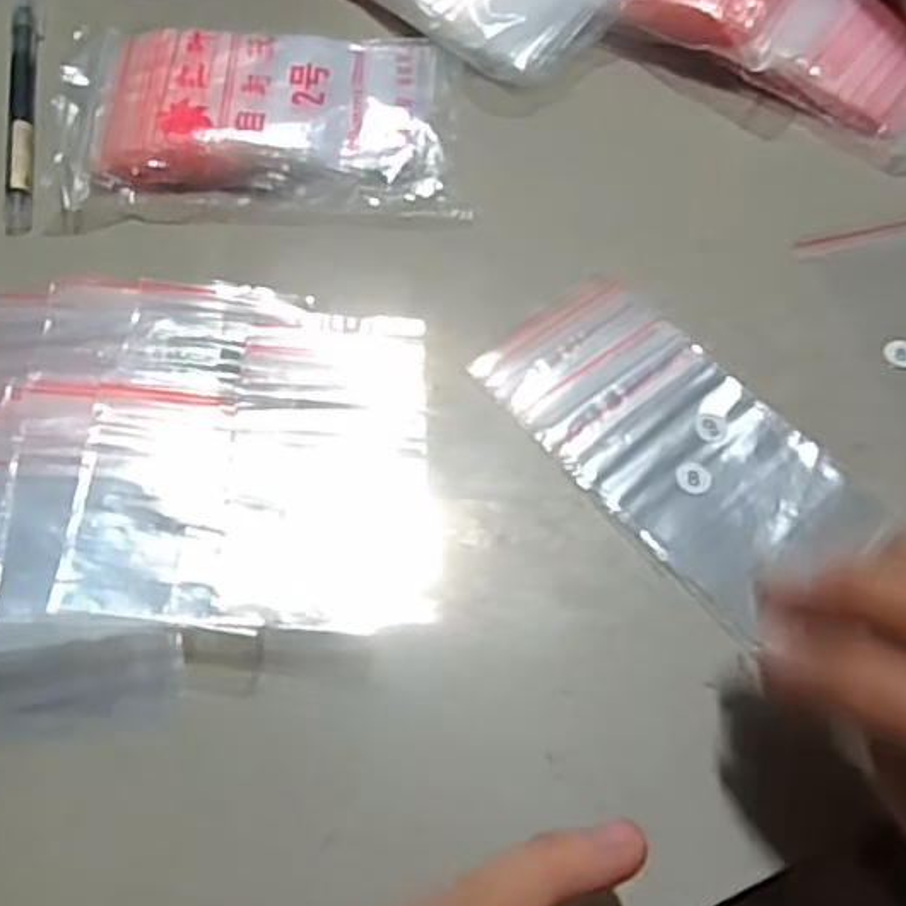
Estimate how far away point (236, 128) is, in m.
0.357
